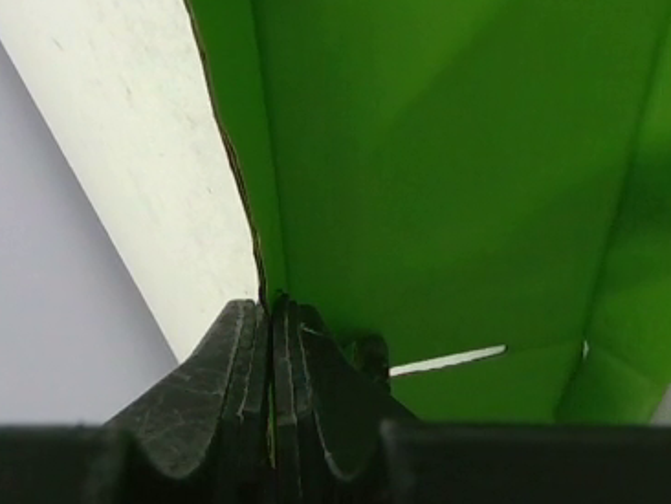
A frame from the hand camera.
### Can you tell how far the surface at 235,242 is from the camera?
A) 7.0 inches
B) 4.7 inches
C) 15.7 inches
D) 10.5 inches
C)

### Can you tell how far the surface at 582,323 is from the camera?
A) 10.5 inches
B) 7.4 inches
B)

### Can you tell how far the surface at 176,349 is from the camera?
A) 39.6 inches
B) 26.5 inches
B)

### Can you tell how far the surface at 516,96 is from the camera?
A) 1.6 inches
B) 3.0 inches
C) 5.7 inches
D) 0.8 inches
C)

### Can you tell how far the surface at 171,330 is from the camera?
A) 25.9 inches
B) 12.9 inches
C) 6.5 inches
A)

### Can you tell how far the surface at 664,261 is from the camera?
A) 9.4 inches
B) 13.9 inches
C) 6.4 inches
C)

